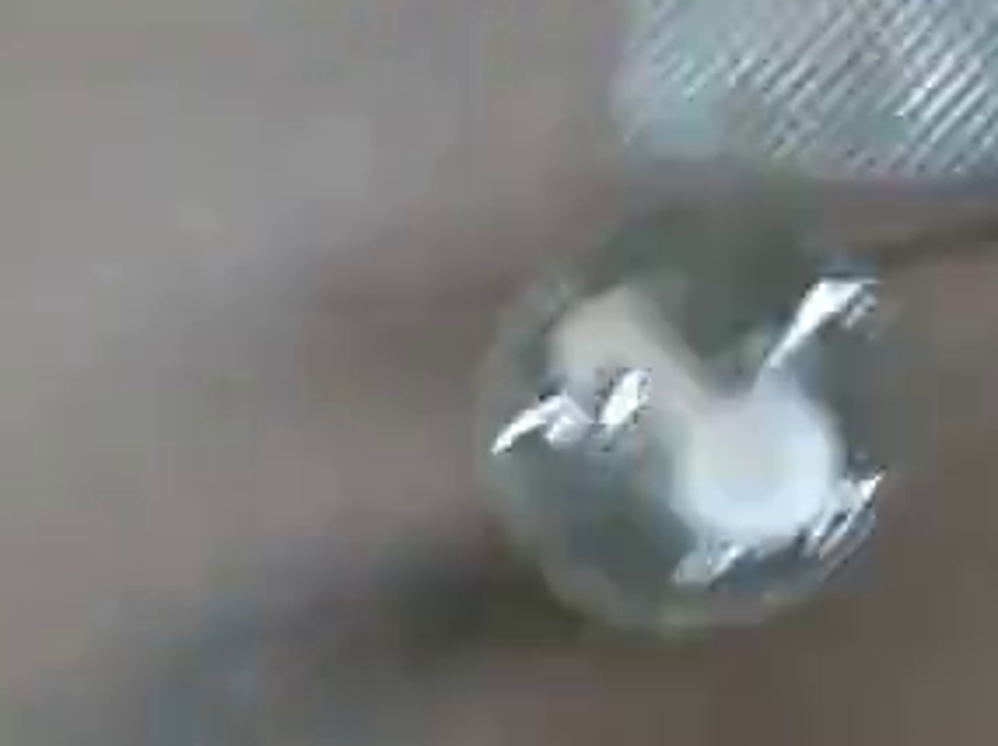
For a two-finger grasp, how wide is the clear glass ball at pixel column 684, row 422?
8.6 centimetres
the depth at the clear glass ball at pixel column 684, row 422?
28.7 centimetres
